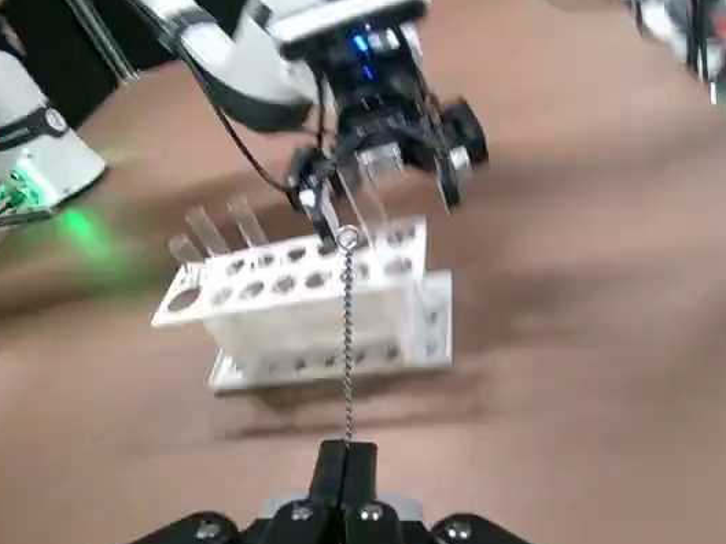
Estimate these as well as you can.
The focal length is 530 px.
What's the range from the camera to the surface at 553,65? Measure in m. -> 0.734
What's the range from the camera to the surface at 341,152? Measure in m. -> 0.355
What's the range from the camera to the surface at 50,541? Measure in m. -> 0.416
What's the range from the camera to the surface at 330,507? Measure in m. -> 0.115
